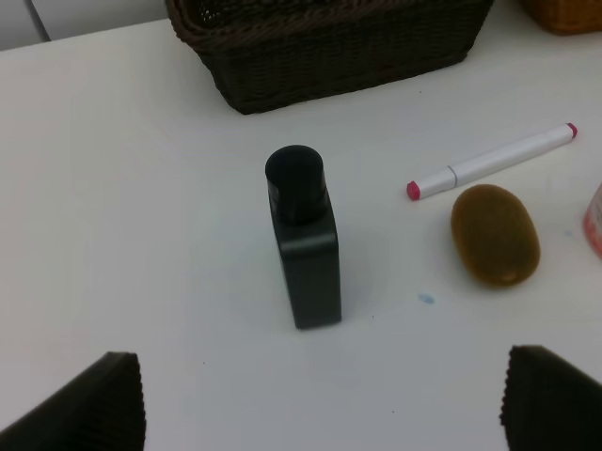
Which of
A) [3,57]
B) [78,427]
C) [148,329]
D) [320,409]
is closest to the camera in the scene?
[78,427]

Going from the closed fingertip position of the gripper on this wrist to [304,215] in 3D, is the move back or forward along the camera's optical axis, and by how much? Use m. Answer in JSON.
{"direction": "forward", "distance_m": 0.195}

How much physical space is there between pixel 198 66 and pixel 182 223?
198mm

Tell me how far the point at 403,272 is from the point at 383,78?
20.7cm

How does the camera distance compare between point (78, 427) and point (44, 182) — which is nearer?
point (78, 427)

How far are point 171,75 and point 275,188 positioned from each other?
0.325 metres

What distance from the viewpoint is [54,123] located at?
548 millimetres

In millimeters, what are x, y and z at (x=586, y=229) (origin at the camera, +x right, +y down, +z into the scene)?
(211, 0, 433)

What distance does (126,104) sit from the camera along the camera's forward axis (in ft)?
1.829

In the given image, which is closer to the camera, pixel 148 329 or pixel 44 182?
pixel 148 329

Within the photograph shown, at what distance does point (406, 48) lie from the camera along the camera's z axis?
510 millimetres

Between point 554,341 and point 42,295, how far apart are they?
372mm

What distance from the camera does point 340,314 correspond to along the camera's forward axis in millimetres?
392

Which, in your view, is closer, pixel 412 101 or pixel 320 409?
pixel 320 409

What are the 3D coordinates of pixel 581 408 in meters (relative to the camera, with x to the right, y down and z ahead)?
(0.044, 0.029, 0.092)

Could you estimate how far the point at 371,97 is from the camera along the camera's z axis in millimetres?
542

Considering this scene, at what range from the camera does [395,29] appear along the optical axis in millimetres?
483

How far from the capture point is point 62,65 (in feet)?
1.964

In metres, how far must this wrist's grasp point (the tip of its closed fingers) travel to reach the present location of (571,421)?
0.050

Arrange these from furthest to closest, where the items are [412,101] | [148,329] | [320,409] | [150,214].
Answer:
[412,101], [150,214], [148,329], [320,409]

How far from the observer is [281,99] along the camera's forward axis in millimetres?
526

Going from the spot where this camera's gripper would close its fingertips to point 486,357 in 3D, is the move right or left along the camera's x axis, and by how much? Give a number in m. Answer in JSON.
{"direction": "right", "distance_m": 0.118}

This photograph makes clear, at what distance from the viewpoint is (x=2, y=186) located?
505mm

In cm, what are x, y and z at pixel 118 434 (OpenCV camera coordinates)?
(-3.5, 3.9, 10.9)

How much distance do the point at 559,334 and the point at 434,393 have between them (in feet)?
0.317

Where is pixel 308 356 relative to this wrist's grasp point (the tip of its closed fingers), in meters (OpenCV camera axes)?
(-0.001, 0.058, 0.271)

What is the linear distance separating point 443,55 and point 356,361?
305 mm
